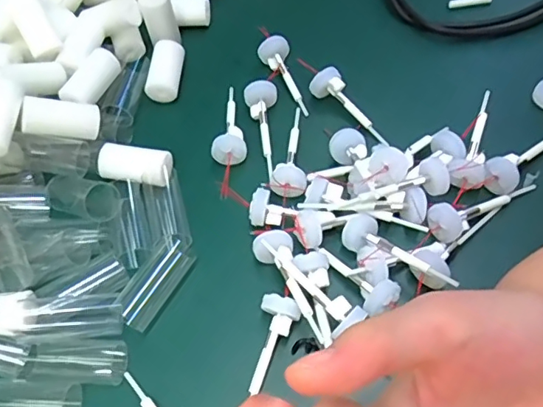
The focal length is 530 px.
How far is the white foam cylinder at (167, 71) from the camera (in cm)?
36.3
